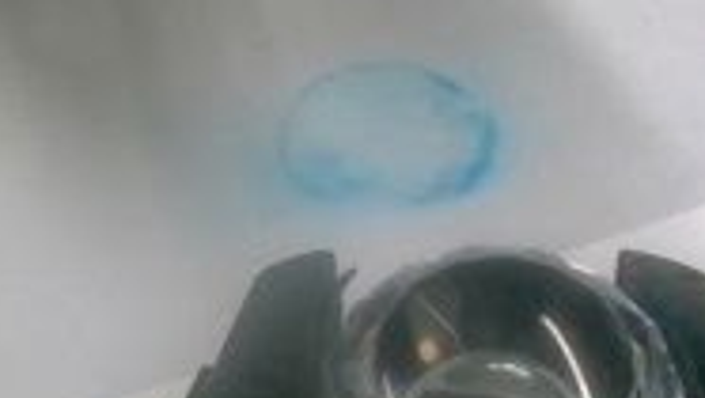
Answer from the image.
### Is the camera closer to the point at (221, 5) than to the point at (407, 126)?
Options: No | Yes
No

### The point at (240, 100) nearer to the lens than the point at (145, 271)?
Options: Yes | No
No

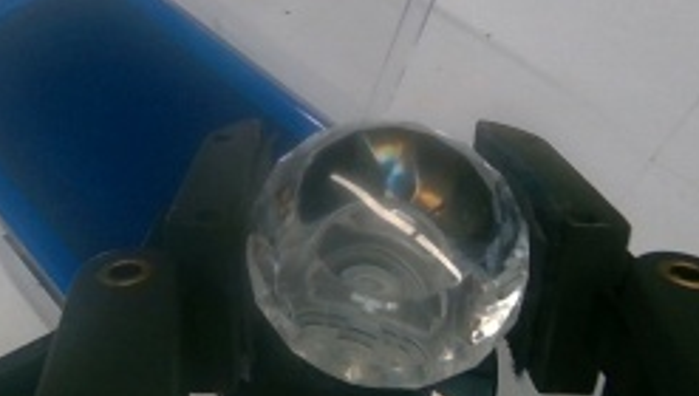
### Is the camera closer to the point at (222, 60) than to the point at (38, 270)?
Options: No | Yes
No

